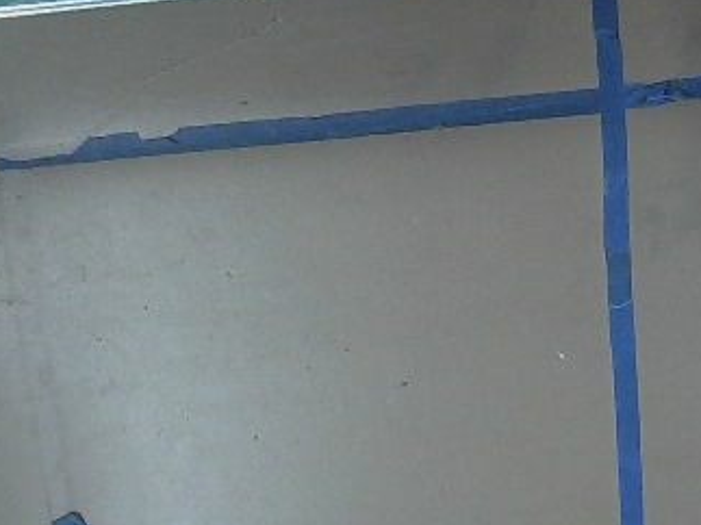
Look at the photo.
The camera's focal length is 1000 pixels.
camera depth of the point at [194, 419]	435 mm
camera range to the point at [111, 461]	439 mm
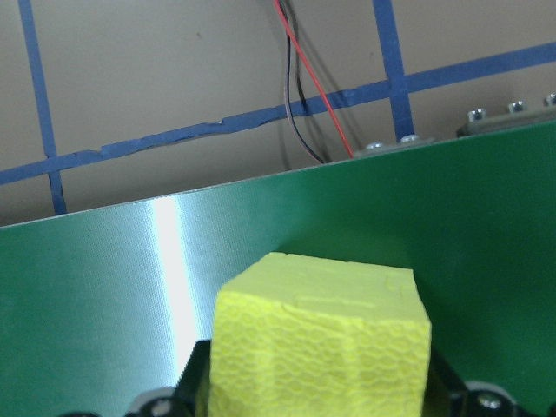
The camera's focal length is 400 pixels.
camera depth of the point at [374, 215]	163 mm
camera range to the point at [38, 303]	206 mm
